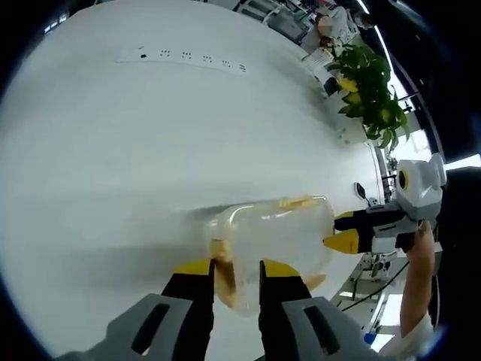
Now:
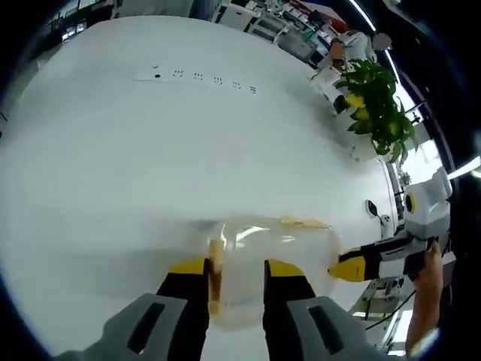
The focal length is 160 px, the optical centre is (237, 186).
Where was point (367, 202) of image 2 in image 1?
[356, 185]
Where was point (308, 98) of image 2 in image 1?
[299, 79]
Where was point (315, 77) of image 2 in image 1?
[306, 58]
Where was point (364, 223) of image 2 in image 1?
[354, 203]
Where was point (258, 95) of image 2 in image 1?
[249, 74]
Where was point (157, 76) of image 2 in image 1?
[143, 56]
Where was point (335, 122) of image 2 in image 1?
[326, 104]
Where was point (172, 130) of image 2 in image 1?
[162, 114]
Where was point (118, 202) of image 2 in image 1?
[110, 199]
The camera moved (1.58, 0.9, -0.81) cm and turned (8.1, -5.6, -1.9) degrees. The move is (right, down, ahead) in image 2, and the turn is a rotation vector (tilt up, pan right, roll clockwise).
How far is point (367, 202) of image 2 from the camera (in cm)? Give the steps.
Match in image 1: (356, 185)
Lens distortion: too large to triangulate
Depth by eye ≈ 44.0 cm
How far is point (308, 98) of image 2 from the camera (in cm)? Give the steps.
Match in image 1: (299, 79)
Lens distortion: too large to triangulate
Depth by eye ≈ 44.7 cm
